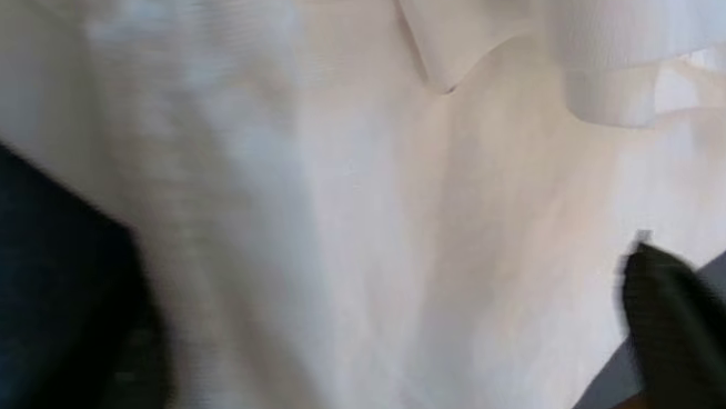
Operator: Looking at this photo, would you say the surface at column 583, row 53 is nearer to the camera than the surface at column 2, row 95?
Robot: No
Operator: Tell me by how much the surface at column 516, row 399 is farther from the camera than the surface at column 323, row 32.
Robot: About 0.036 m.
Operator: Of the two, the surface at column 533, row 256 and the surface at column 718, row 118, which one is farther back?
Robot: Probably the surface at column 718, row 118.
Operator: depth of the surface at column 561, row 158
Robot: Roughly 0.165 m from the viewpoint.
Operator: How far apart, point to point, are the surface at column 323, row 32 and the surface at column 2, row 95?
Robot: That's roughly 0.051 m.
